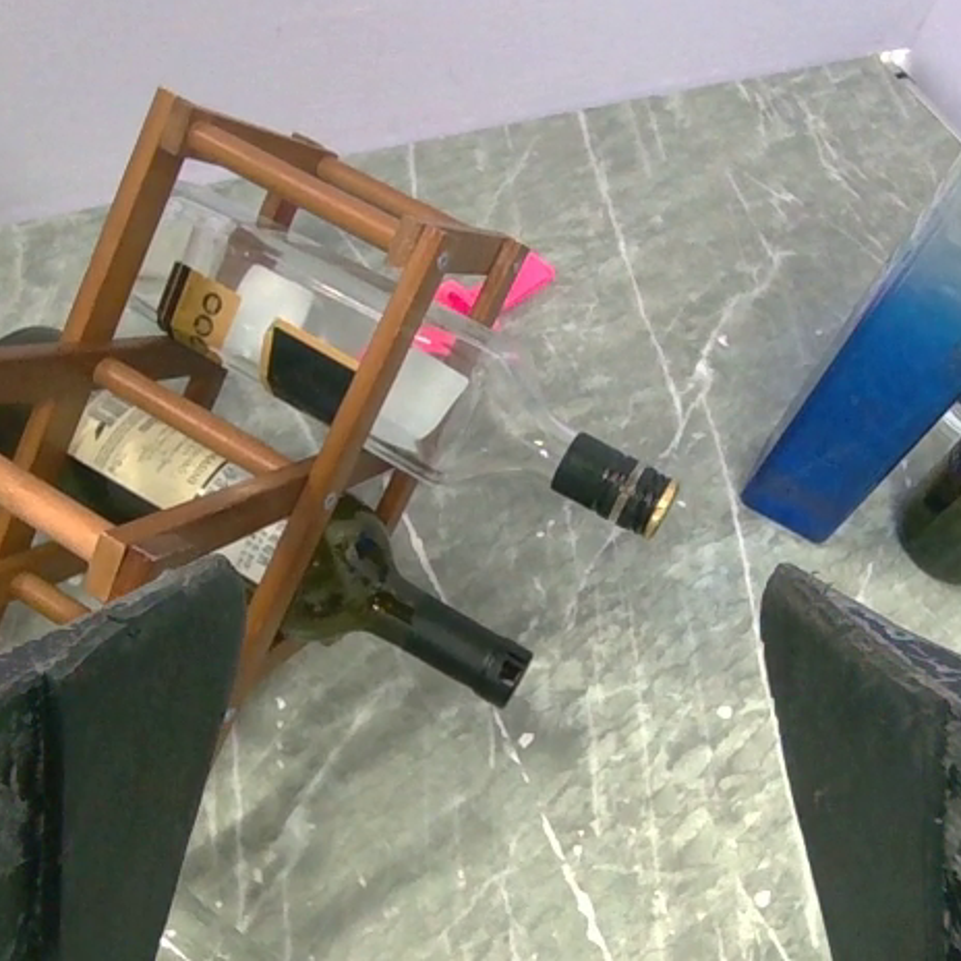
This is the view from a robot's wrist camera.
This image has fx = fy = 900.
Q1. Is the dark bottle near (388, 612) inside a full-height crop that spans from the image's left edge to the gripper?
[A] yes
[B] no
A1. A

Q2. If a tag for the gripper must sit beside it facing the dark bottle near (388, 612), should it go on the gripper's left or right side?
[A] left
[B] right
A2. A

